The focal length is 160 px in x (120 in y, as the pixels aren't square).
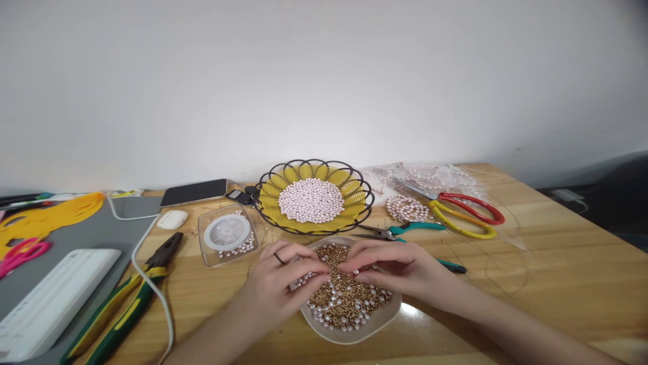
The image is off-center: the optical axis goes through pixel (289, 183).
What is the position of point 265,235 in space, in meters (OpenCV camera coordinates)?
(-0.045, 0.128, 0.294)

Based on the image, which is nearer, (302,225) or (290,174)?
(302,225)

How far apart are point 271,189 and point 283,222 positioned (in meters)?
0.096

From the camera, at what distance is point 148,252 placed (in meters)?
0.290

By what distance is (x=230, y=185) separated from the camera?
38.9 centimetres

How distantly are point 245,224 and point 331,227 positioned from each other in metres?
0.153

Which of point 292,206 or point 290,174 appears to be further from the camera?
point 290,174

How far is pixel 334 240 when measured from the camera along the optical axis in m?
0.269

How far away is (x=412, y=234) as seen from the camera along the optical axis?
0.272 metres

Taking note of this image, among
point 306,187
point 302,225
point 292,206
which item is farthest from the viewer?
point 306,187

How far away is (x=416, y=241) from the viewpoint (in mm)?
265

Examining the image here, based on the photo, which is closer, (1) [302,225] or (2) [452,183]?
(1) [302,225]

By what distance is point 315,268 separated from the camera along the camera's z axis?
18.1 centimetres

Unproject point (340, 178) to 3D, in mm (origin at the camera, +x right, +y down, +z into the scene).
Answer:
(108, -12, 338)

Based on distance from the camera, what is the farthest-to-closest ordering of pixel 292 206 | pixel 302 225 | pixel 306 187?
1. pixel 306 187
2. pixel 292 206
3. pixel 302 225

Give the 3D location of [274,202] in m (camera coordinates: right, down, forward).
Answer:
(-0.031, 0.052, 0.317)

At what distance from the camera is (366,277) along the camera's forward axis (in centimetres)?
16.4

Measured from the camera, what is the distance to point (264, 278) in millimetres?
165

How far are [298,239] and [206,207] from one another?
223 millimetres

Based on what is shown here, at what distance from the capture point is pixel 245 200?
13.78 inches

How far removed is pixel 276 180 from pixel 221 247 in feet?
0.634

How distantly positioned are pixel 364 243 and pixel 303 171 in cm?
22.1

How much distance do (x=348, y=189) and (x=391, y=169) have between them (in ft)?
0.475
